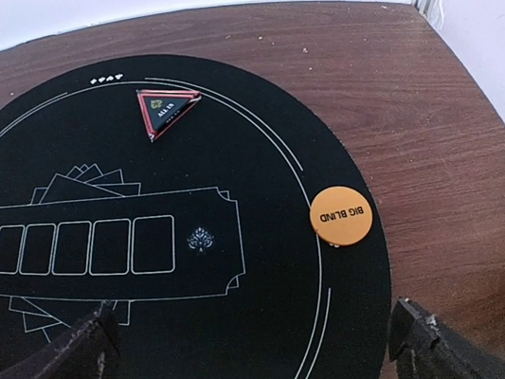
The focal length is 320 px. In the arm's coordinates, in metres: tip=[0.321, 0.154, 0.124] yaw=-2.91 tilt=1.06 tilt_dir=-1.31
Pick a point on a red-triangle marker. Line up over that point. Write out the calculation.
Red-triangle marker: pixel (164, 107)
Spot straight below the gripper: (264, 345)
Error right in the image ≈ -0.090 m
Error up in the image ≈ 0.206 m
Image right, in the arm's axes = (cos(yaw), sin(yaw)) = (cos(-2.91), sin(-2.91)) = (-0.973, -0.230)
Image up, in the arm's axes = (-sin(yaw), cos(yaw)) = (0.230, -0.973)
Move = error right * image right + error up * image up = -0.090 * (-0.973, -0.230) + 0.206 * (0.230, -0.973) = (0.135, -0.180) m
Target = tip + move = (0.321, 0.154) + (0.135, -0.180) = (0.456, -0.026) m
Distance to move = sqrt(0.135^2 + (-0.180)^2) = 0.225 m
Lined up before moving (within 0.02 m)? 0.225 >= 0.02, so no
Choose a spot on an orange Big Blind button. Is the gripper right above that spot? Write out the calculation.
Orange Big Blind button: pixel (340, 211)
Spot straight below the gripper: (264, 345)
Error right in the image ≈ 0.059 m
Error up in the image ≈ 0.095 m
Image right, in the arm's axes = (cos(yaw), sin(yaw)) = (cos(-2.91), sin(-2.91)) = (-0.973, -0.230)
Image up, in the arm's axes = (-sin(yaw), cos(yaw)) = (0.230, -0.973)
Move = error right * image right + error up * image up = 0.059 * (-0.973, -0.230) + 0.095 * (0.230, -0.973) = (-0.036, -0.106) m
Target = tip + move = (0.321, 0.154) + (-0.036, -0.106) = (0.285, 0.048) m
Distance to move = sqrt((-0.036)^2 + (-0.106)^2) = 0.112 m
Lined up (within 0.02 m)? 0.112 >= 0.02, so no
